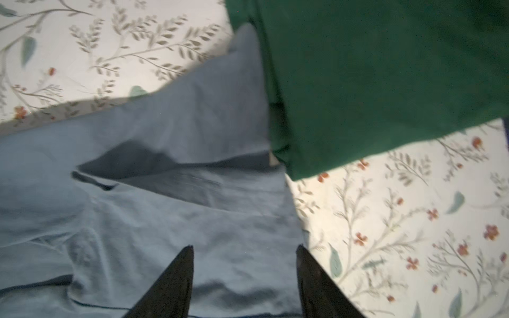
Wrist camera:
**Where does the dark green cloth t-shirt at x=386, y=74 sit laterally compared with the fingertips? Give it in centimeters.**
12.3 right

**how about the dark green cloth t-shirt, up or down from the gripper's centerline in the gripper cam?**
up

